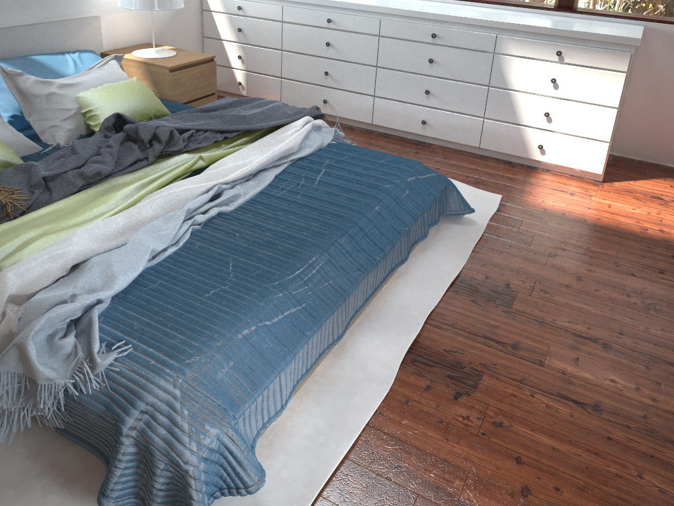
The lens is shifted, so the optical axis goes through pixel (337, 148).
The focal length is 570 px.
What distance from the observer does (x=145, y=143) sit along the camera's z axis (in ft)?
8.13

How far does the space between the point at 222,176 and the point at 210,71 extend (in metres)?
1.53

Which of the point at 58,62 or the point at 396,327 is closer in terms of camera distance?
the point at 396,327

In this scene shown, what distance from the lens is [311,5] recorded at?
4.07 metres

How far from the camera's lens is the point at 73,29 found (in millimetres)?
3508

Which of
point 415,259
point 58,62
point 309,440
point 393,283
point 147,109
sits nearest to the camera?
point 309,440

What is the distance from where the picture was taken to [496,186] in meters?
3.35

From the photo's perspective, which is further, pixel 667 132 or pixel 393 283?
pixel 667 132

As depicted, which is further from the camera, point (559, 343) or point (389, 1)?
point (389, 1)

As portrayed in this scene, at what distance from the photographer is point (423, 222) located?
258 cm

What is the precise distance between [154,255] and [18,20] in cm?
206

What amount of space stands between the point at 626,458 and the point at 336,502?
0.85 metres

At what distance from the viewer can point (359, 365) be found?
1910 mm

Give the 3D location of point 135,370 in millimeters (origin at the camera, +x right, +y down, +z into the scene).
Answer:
(-514, 567, 1469)

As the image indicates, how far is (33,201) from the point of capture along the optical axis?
2121mm

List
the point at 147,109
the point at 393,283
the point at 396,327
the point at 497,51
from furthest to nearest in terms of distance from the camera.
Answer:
the point at 497,51
the point at 147,109
the point at 393,283
the point at 396,327

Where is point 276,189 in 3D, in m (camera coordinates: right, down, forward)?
(-0.26, 0.17, 2.46)

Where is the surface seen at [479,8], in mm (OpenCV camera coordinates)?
(982, -962, 3956)

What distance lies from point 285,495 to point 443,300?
3.39 ft

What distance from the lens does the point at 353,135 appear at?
403 cm

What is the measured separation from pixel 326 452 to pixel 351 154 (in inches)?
60.4

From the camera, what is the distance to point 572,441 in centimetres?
169

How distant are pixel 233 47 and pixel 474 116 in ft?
6.36
